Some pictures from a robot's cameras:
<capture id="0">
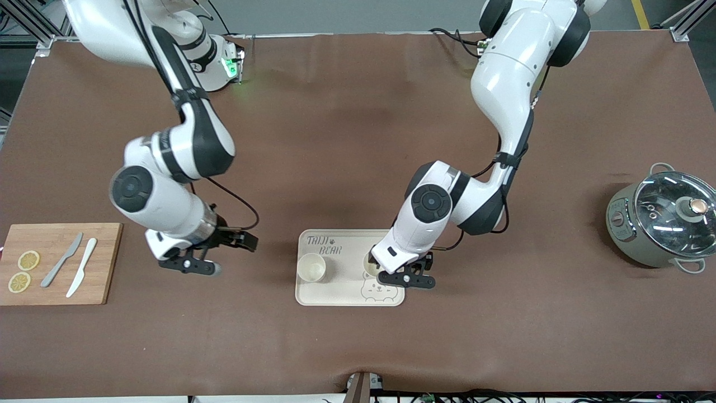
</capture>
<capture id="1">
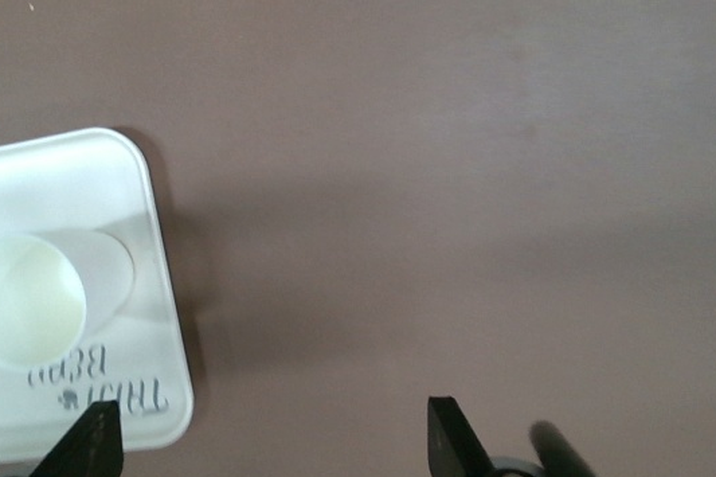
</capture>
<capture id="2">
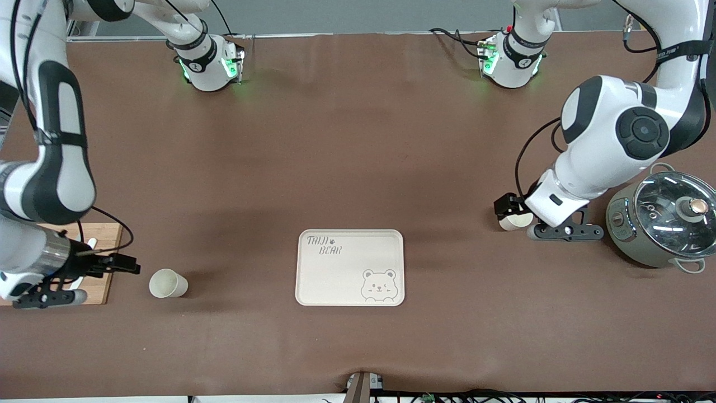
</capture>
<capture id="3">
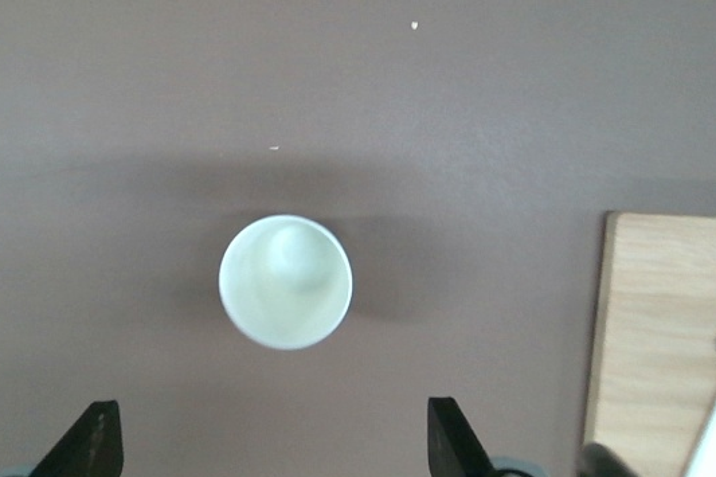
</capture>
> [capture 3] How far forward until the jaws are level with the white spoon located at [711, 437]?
6.3 inches forward.
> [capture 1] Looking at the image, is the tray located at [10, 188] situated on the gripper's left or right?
I'd say left.
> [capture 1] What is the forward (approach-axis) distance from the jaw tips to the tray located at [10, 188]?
8.1 inches along the approach axis.
